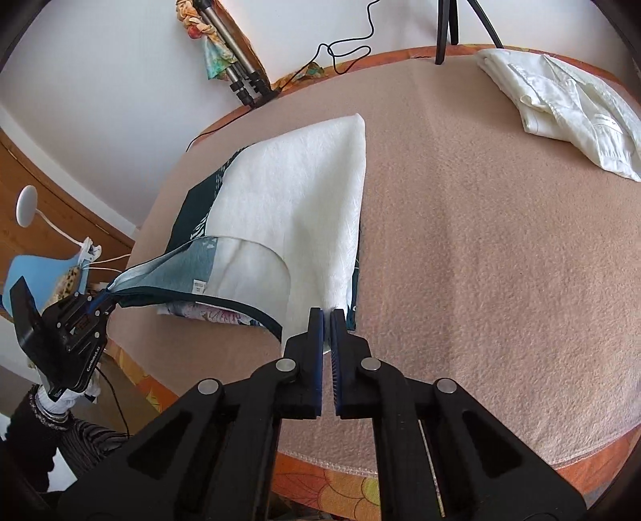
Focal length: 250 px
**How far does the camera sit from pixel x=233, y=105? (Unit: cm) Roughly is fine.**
55

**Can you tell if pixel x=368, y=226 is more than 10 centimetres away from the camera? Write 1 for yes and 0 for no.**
1

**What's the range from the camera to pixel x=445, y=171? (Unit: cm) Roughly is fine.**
18

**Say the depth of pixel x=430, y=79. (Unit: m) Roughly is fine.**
0.25

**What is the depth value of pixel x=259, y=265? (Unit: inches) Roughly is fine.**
7

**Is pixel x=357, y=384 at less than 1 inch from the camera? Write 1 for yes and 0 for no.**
0

